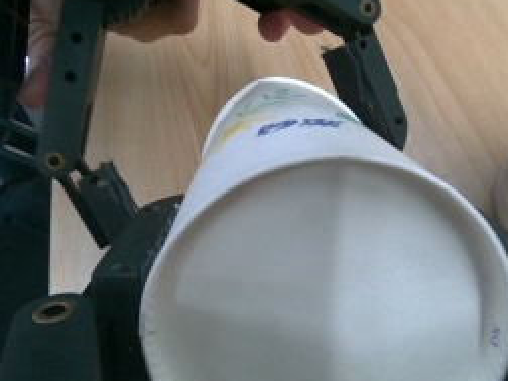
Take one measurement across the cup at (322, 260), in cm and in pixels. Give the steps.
Actual size ≈ 5.3 cm
Opposite edges: (158, 260), (506, 260)
Size in the image = 506 - 158 = 348 px
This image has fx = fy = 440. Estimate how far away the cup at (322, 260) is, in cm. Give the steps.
Depth = focal length * actual size / size in the image = 440 * 5.3 / 348 = 6.7 cm
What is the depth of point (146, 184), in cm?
24.1
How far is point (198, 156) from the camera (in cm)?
24.4
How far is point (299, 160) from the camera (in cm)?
6.1
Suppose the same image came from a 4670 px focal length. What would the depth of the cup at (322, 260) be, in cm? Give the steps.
Depth = focal length * actual size / size in the image = 4670 * 5.3 / 348 = 71.1 cm
